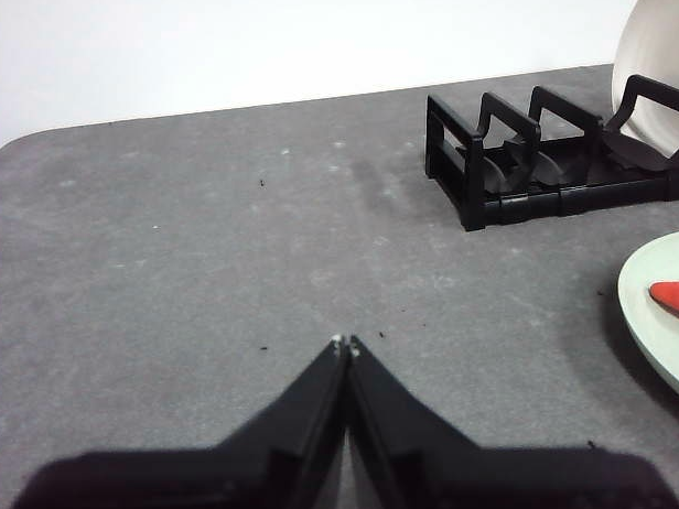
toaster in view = N
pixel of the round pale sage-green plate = (659, 318)
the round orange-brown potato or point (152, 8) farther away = round orange-brown potato not visible
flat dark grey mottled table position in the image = (206, 252)
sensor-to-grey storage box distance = not in frame
